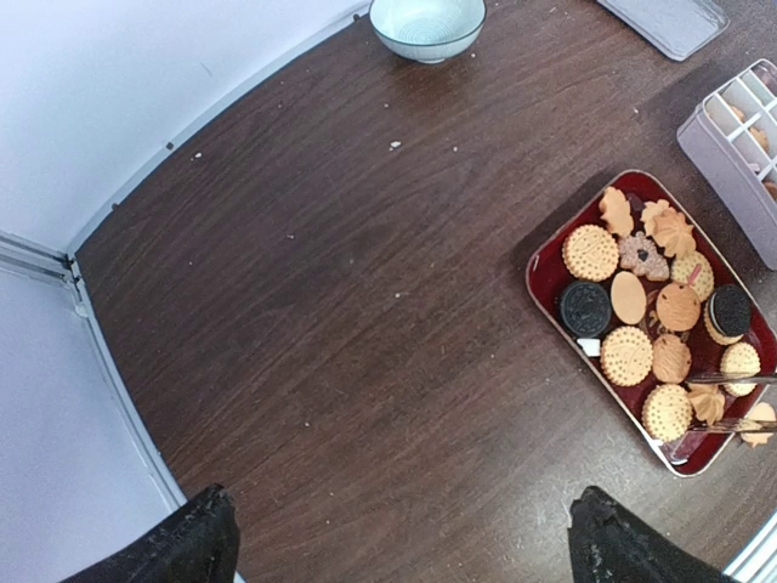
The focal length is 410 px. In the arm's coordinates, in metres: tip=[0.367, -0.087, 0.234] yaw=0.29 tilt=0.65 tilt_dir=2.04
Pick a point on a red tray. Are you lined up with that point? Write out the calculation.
Red tray: at (688, 456)
Spot straight below the gripper: (439, 430)
Error right in the picture ≈ 0.222 m
Error up in the picture ≈ -0.037 m
Picture right, in the arm's axes = (cos(yaw), sin(yaw)) = (cos(0.29), sin(0.29)) = (0.958, 0.286)
Picture up, in the arm's axes = (-sin(yaw), cos(yaw)) = (-0.286, 0.958)
Move = error right · picture right + error up · picture up = 0.222 · (0.958, 0.286) + (-0.037) · (-0.286, 0.958) = (0.223, 0.028) m
Goal = tip + move = (0.367, -0.087) + (0.223, 0.028) = (0.590, -0.059) m
Distance to move = √(0.223² + 0.028²) = 0.225 m
Lined up (within 0.02 m)? 0.225 ≥ 0.02, so no
